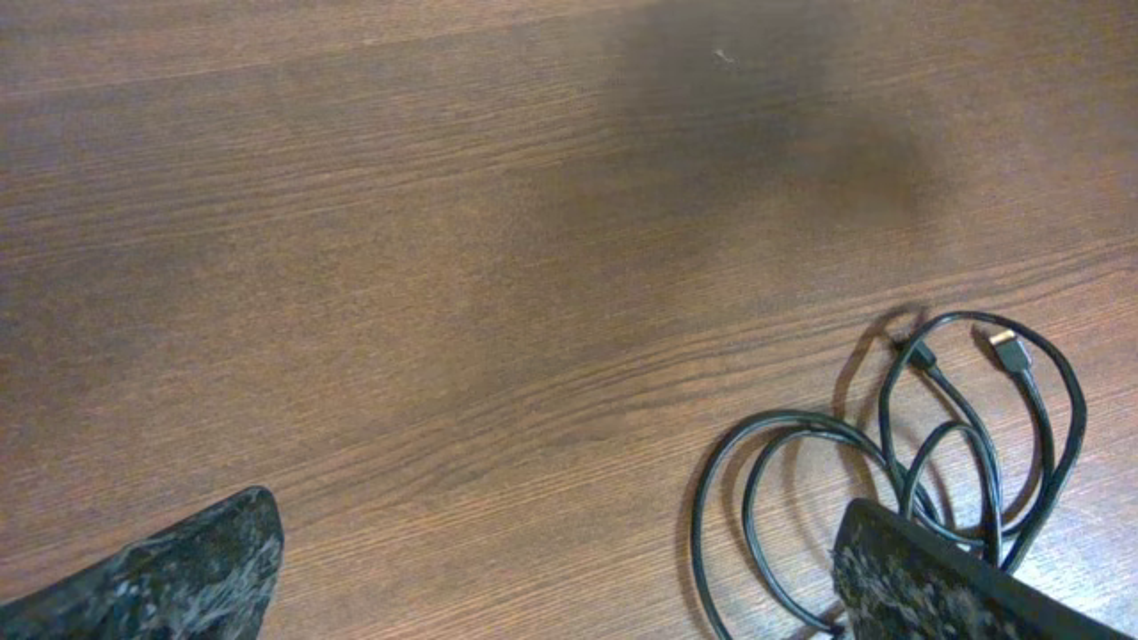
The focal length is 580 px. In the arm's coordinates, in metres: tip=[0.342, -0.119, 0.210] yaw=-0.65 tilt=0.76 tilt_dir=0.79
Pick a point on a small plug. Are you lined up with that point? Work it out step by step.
Small plug: at (1014, 356)
Going straight down, the gripper lands at: (515, 505)
Gap right in the image ≈ 0.312 m
Gap up in the image ≈ 0.093 m
Image right, in the arm's axes = (cos(yaw), sin(yaw)) = (cos(-0.65), sin(-0.65)) = (0.796, -0.605)
Image up, in the arm's axes = (-sin(yaw), cos(yaw)) = (0.605, 0.796)
Move = gap right × image right + gap up × image up = 0.312 × (0.796, -0.605) + 0.093 × (0.605, 0.796) = (0.305, -0.115) m
New position = tip + move = (0.342, -0.119) + (0.305, -0.115) = (0.647, -0.234) m
Length of the move = √(0.305² + (-0.115)²) = 0.326 m
Lined up (within 0.02 m)? 0.326 ≥ 0.02, so no
